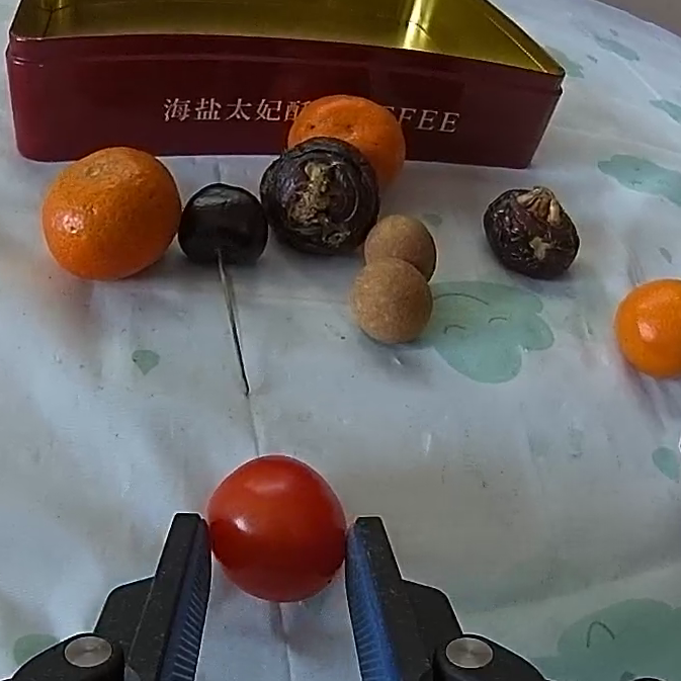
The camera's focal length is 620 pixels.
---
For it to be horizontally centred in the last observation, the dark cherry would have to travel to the right.
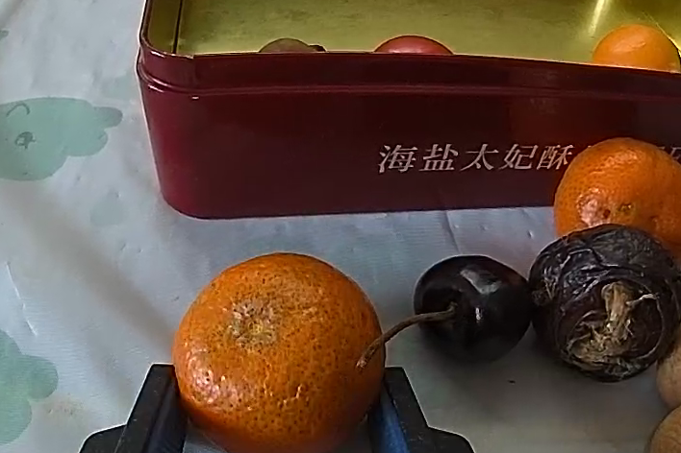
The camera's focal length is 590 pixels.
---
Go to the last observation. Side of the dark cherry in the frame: right.
